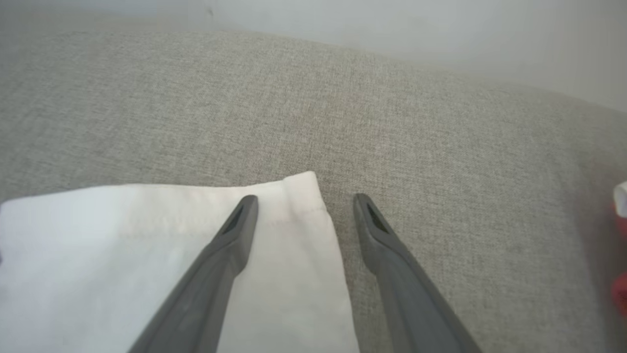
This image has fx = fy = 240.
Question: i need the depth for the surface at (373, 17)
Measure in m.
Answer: 0.288

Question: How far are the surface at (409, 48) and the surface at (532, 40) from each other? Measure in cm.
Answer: 14.2

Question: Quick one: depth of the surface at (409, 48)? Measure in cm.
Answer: 31.0

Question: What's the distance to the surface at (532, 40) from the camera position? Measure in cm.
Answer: 27.2

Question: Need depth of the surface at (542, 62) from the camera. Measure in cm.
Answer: 29.1

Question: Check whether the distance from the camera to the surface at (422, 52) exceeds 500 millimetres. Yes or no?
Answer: No.

